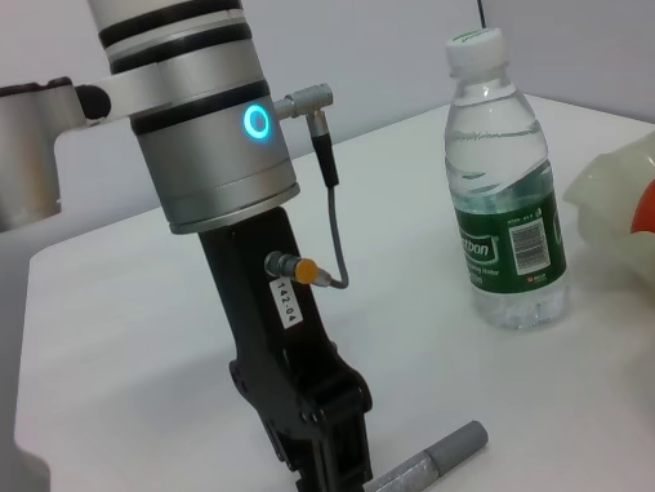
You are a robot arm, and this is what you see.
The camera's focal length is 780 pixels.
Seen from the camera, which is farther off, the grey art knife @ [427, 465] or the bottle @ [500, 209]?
the bottle
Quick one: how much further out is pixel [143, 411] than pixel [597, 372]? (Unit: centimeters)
Just about 8.8 cm.
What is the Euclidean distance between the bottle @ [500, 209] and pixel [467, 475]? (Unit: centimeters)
Estimated: 15.0 cm.
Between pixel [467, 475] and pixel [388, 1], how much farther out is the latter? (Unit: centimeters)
It's 55.9 cm deeper.
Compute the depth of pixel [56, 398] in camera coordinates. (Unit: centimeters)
56.4 cm or so.
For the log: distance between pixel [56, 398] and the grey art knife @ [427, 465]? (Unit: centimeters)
Best guess: 30.2 cm.
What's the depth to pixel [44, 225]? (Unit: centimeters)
It's roughly 91.1 cm from the lens.
